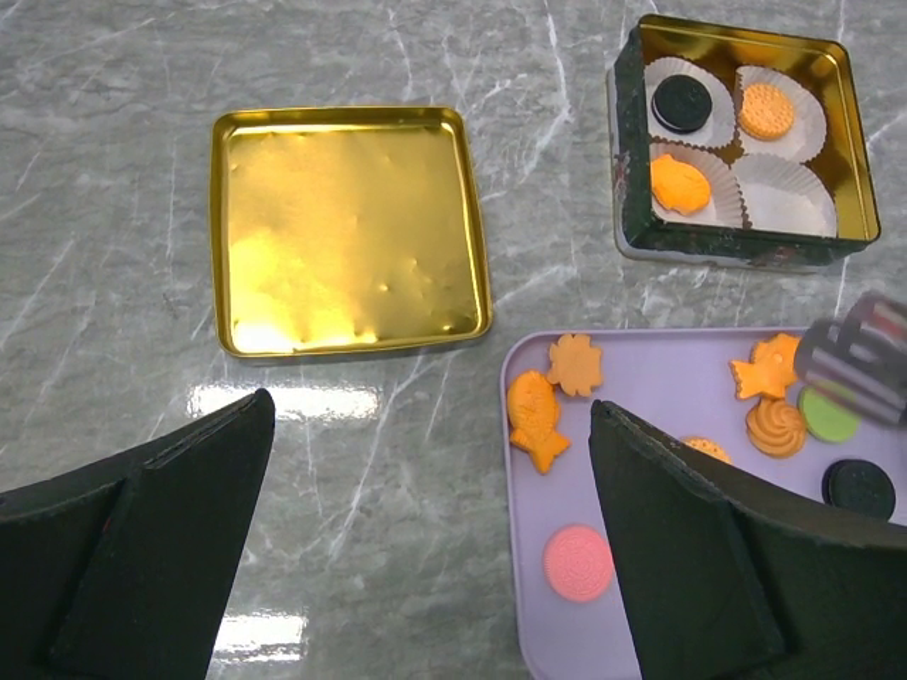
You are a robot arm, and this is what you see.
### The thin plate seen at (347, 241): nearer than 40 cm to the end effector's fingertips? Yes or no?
yes

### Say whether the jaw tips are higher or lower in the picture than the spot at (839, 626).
higher

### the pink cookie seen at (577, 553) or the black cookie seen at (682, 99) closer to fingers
pink cookie

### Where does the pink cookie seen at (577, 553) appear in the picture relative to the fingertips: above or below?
below

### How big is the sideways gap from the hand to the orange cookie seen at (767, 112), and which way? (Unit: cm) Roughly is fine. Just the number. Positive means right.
25

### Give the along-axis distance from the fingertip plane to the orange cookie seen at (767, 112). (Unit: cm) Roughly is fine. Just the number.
34

